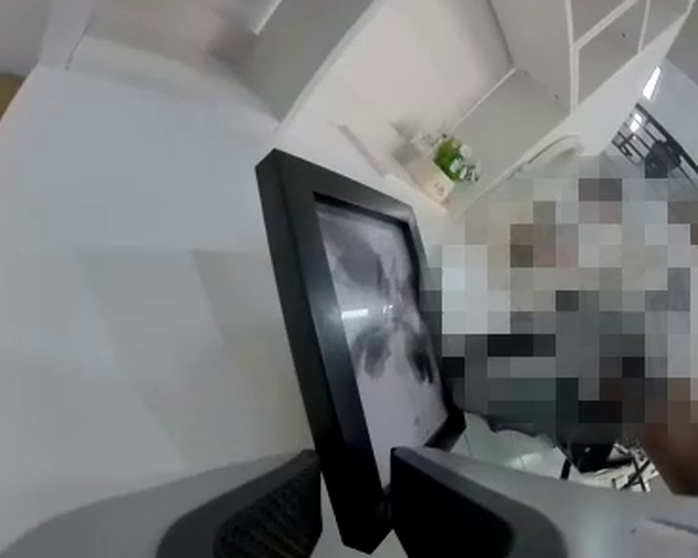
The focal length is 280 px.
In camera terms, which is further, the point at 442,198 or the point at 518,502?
the point at 442,198

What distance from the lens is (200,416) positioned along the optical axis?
108 millimetres

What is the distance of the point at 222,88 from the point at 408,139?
674 millimetres

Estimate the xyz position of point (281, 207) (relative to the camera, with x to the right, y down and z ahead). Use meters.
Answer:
(-0.027, -0.029, 0.115)

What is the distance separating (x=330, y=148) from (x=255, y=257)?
0.384 m

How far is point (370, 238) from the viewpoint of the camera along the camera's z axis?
0.142 m

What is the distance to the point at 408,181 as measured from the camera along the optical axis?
29.56 inches

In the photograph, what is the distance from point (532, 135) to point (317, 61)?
0.770 meters

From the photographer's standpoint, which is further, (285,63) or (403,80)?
(403,80)

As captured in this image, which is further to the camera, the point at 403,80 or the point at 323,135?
the point at 403,80

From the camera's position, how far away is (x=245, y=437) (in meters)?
0.115

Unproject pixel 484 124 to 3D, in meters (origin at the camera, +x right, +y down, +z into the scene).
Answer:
(0.443, -0.526, 0.855)

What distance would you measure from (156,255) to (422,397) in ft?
0.531

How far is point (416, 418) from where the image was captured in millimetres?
127

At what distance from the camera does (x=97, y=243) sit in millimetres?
122

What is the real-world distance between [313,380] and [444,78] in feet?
3.054

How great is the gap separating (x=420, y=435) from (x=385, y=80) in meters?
0.798

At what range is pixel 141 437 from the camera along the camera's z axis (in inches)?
3.41

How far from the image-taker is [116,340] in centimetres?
10.3

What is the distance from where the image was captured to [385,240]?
151mm

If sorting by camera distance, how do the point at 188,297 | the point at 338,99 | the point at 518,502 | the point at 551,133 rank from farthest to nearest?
the point at 551,133, the point at 338,99, the point at 188,297, the point at 518,502

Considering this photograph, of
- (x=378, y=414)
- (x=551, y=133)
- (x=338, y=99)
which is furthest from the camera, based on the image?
(x=551, y=133)

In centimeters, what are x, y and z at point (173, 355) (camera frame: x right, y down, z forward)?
(-8.1, 3.4, 11.7)
